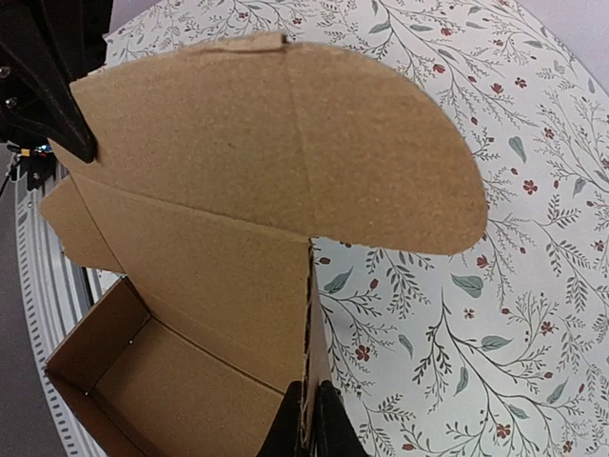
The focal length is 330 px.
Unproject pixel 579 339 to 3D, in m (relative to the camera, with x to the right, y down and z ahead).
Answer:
(0.272, 0.113, 0.230)

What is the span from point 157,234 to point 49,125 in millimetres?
71

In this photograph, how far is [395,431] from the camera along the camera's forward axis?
0.243 meters

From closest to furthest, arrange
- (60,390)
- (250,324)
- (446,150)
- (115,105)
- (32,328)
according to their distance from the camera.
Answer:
(446,150)
(115,105)
(250,324)
(60,390)
(32,328)

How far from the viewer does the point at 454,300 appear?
26.6 cm

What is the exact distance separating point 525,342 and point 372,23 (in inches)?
16.28

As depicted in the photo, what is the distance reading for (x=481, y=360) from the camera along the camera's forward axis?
0.247 m

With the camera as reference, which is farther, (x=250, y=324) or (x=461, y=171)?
(x=250, y=324)

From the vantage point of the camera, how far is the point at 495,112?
1.004 ft

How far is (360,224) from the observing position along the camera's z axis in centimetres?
6.7

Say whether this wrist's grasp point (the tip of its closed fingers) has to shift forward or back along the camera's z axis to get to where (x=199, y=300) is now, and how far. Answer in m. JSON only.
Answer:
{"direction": "forward", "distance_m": 0.057}

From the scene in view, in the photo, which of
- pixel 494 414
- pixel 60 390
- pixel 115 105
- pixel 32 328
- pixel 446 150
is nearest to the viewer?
pixel 446 150

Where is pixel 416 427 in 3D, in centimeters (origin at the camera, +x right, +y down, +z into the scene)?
(9.9, 18.0, 24.1)

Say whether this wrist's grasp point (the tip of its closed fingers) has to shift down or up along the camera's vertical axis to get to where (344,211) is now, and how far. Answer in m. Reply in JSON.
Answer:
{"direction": "up", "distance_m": 0.056}

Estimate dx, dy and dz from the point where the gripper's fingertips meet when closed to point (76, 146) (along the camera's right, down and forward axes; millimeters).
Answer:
(-92, -84, 10)

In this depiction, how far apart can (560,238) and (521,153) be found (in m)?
0.099

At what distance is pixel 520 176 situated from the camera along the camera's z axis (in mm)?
283

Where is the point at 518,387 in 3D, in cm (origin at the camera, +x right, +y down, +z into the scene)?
(19.8, 15.0, 23.2)

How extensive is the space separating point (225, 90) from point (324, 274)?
0.244m

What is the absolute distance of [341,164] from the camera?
2.37 inches

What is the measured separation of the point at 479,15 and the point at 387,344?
1.459 feet

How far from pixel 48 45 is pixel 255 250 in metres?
0.121

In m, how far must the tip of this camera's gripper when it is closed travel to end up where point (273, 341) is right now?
0.042

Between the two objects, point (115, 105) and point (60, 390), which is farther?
point (60, 390)

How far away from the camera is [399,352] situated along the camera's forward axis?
0.863ft

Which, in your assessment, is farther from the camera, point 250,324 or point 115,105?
point 250,324

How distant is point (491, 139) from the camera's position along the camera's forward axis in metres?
0.299
